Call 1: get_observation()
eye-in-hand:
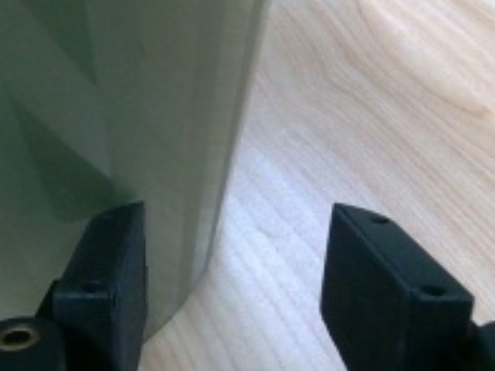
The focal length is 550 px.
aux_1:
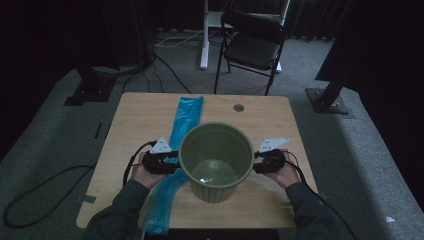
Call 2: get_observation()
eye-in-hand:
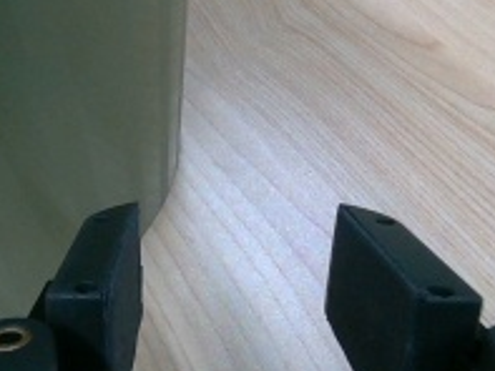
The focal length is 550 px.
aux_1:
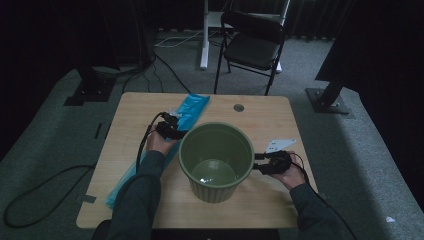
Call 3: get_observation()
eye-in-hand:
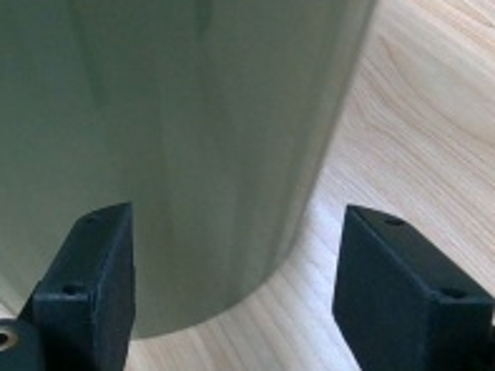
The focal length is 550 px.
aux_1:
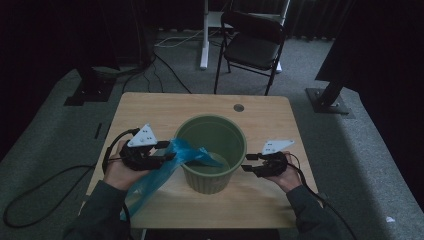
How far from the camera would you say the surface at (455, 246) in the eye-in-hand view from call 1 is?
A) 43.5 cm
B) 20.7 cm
B
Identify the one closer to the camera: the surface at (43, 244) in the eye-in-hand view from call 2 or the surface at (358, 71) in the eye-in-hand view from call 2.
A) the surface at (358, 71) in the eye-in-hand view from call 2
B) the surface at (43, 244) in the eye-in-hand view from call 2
B
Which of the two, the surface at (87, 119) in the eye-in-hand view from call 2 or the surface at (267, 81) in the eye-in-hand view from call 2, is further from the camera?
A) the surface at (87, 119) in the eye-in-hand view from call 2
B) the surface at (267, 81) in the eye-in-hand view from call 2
B
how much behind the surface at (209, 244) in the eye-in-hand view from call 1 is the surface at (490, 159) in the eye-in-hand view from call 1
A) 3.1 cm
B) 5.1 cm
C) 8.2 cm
B
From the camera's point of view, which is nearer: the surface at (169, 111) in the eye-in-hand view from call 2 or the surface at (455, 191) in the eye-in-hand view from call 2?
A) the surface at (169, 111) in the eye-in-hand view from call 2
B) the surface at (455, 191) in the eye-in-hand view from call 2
A
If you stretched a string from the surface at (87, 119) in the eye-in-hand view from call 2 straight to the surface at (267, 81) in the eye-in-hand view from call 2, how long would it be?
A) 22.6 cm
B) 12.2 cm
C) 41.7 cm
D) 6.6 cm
B
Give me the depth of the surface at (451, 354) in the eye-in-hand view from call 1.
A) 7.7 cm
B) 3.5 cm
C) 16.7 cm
A
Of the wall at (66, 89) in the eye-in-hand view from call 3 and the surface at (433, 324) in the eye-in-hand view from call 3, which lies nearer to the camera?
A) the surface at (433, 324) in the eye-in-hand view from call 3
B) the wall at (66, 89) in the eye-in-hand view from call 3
A
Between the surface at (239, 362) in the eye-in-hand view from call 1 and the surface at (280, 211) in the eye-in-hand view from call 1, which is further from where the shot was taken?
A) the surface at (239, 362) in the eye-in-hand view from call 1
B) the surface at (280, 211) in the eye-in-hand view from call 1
B
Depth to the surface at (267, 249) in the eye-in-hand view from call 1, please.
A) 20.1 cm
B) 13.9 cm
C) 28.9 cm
A
